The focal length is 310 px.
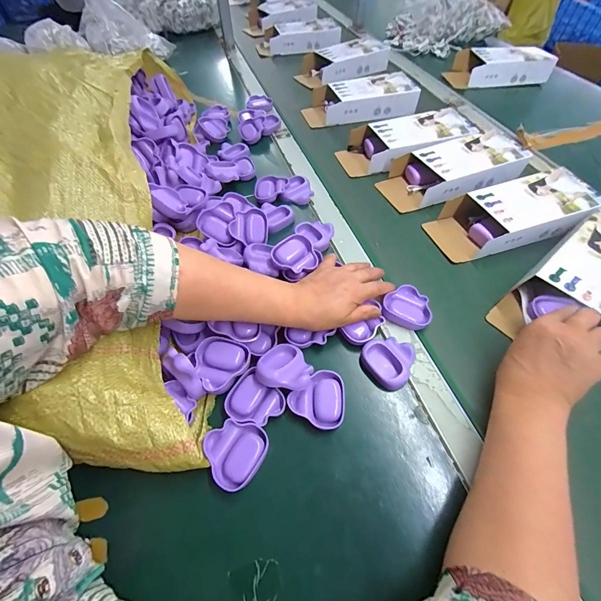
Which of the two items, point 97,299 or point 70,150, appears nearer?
point 97,299

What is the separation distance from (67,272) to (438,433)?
0.383 meters

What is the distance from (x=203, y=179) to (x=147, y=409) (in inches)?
15.95

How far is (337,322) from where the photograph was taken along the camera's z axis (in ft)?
1.239

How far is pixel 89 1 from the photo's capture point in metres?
0.797

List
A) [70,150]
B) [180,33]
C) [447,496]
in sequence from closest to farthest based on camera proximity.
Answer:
[447,496]
[70,150]
[180,33]

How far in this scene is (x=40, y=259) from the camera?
23.6 cm

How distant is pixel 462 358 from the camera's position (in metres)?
0.398

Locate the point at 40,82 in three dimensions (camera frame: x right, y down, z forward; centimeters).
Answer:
(-36.1, -30.2, 43.2)

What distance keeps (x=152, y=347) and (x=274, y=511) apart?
218 millimetres

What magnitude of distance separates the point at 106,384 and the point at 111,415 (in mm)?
29

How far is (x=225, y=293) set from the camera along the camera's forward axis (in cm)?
32.4

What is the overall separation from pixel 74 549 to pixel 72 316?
18.3 cm

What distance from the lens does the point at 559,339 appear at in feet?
1.004

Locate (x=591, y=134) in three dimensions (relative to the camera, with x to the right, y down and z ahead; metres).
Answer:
(0.598, -0.341, 0.639)

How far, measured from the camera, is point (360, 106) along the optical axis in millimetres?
677

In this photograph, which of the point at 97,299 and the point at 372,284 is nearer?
the point at 97,299

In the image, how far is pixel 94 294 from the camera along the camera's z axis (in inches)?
10.74

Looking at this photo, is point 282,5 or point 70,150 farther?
point 282,5

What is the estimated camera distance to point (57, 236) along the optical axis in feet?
0.828

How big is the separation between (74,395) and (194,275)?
14.8cm

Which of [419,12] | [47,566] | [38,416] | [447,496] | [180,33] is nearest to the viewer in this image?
[47,566]

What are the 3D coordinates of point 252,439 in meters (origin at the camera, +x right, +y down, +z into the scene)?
(-0.050, 0.146, 0.328)
